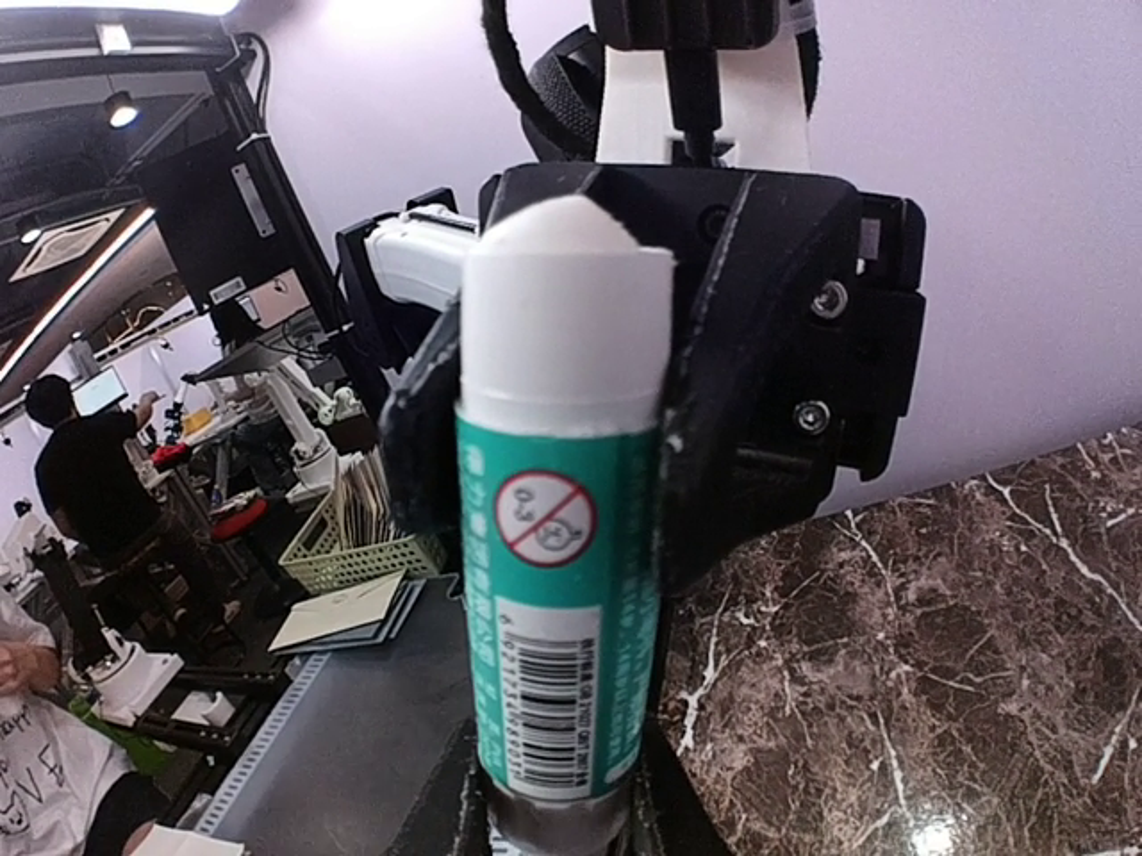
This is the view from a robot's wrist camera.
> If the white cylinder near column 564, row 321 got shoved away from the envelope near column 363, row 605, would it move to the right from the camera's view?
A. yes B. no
A
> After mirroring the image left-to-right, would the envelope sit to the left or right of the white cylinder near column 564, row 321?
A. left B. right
B
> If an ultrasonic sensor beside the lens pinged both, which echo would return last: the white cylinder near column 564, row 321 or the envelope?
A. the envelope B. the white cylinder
A
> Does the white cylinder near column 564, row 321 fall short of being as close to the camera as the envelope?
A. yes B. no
B
